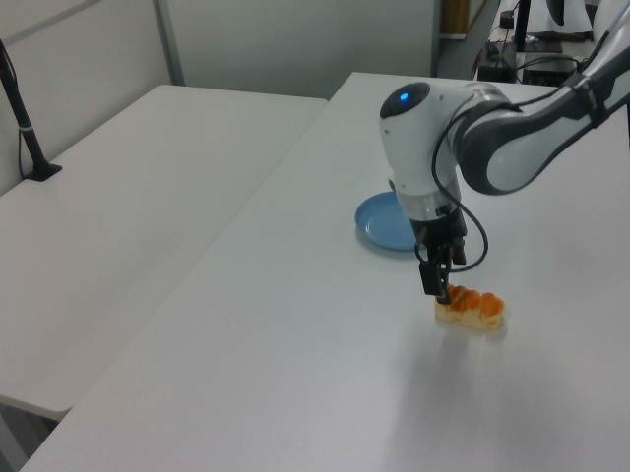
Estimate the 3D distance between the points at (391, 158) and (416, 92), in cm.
9.3
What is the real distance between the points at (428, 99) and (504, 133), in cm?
11.0
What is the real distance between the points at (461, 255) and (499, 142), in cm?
33.0
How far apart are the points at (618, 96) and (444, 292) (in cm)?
37.4
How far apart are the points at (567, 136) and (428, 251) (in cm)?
27.0
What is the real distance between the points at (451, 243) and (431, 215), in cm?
10.9
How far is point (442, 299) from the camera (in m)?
0.935
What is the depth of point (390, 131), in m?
0.775
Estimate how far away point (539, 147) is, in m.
0.704
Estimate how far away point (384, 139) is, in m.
0.795
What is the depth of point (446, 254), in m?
0.912
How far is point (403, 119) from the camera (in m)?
0.758
